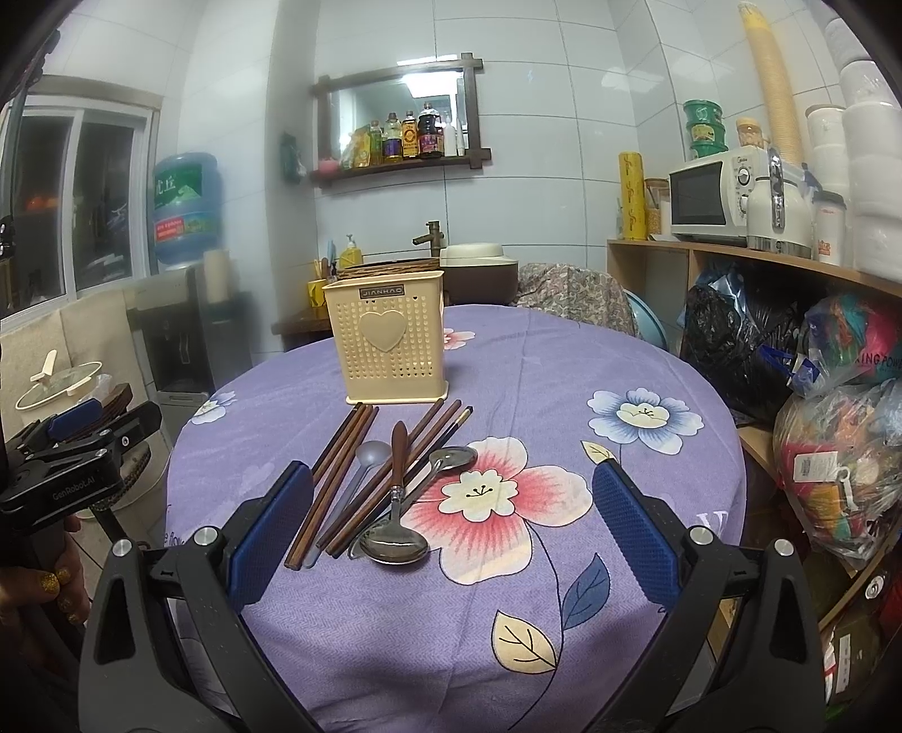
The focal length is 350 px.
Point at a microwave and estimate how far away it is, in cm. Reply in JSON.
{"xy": [709, 189], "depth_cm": 68.6}
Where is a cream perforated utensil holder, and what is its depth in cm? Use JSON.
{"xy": [387, 319], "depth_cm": 39.2}
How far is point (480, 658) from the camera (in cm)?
13.2
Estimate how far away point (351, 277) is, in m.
1.05
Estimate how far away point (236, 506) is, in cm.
24.7
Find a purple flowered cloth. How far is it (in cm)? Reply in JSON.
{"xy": [524, 619], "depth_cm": 15.3}
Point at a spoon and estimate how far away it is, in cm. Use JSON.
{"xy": [371, 454], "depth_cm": 32.2}
